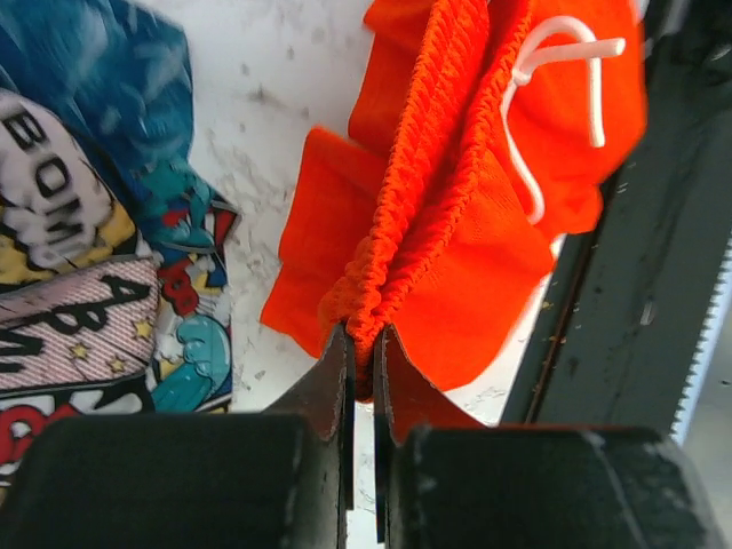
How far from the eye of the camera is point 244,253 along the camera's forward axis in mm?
413

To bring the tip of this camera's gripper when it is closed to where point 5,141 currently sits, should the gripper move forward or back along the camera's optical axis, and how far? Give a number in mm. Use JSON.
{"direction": "forward", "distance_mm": 75}

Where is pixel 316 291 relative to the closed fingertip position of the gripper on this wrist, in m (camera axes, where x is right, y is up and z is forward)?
(-0.047, 0.006, 0.237)

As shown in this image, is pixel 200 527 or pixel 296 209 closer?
pixel 200 527

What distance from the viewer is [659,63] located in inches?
16.32

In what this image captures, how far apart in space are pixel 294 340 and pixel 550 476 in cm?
37.6

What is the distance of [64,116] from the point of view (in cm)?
32.4

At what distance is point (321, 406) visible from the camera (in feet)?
0.267

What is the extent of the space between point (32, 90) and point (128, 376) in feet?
0.706

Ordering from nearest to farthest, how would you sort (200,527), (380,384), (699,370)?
(200,527) < (380,384) < (699,370)

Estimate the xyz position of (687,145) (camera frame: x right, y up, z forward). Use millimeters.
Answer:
(290, 120, 407)

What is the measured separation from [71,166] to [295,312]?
19.5 cm

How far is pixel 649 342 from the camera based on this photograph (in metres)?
0.396

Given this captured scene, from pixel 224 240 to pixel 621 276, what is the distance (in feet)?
1.179

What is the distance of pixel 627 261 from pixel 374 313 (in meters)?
0.350

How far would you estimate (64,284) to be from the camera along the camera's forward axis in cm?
31.6

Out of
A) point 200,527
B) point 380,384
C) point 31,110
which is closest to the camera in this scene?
point 200,527

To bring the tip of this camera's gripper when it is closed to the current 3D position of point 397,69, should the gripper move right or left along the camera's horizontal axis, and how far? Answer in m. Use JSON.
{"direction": "right", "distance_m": 0.024}

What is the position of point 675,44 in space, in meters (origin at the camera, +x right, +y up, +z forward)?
(0.283, 0.217, 0.414)

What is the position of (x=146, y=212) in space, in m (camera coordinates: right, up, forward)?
(-0.177, 0.050, 0.350)

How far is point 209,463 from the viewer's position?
1.26 inches

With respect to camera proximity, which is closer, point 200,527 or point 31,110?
point 200,527

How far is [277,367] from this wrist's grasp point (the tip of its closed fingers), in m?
0.278

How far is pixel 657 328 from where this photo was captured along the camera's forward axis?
39.7 cm

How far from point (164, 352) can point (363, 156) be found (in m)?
0.247

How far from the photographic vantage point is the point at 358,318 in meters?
0.133

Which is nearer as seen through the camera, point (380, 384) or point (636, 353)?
point (380, 384)
